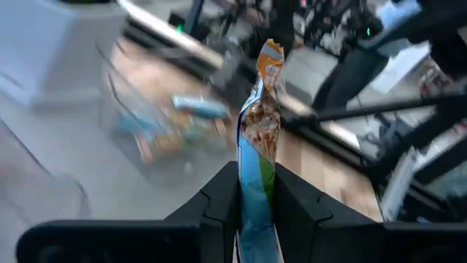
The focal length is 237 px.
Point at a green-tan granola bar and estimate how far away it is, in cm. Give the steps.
Pixel: (262, 131)
Opposite edges: (237, 150), (276, 151)
Apparent size = sqrt((276 - 237)^2 + (151 - 150)^2) = 39 px
Actual size: about 1.5 cm
Distance = focal length * actual size / apparent size = 237 * 1.5 / 39 = 9.1 cm
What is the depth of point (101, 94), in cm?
33.3
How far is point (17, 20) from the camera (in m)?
0.219
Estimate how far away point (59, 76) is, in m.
0.266
